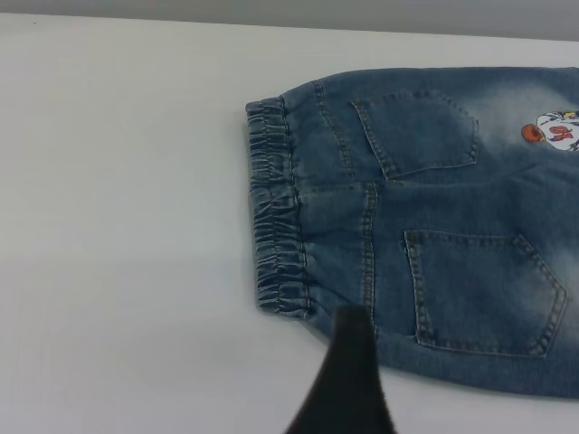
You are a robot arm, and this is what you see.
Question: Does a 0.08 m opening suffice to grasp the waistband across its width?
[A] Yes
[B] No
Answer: A

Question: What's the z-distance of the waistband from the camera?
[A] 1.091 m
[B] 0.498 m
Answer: B

